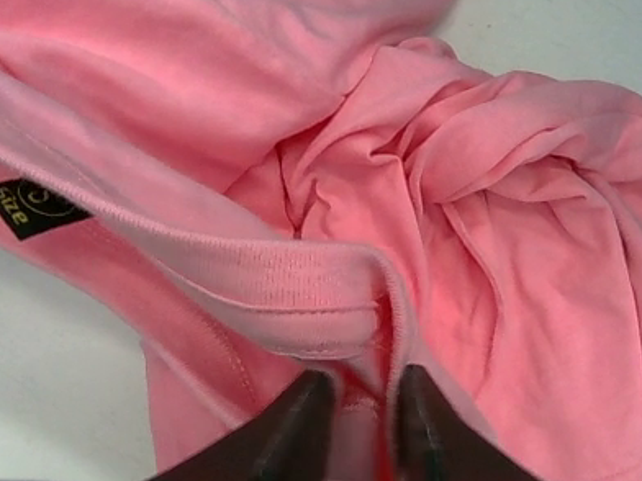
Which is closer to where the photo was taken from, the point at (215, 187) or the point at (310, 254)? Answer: the point at (310, 254)
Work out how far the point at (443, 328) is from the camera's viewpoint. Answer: 257 mm
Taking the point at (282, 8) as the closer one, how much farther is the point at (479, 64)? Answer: 66 mm
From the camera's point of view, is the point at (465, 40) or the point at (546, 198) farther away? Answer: the point at (465, 40)
